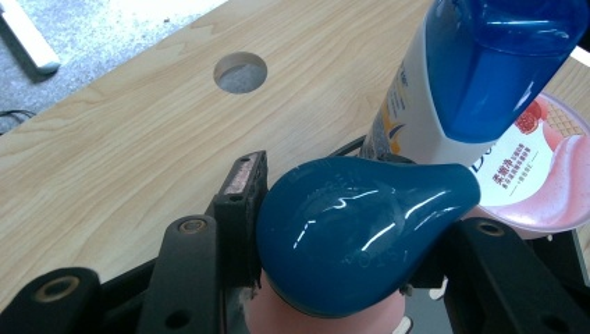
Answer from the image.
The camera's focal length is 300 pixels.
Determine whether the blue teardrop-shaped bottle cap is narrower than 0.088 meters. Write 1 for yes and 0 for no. 1
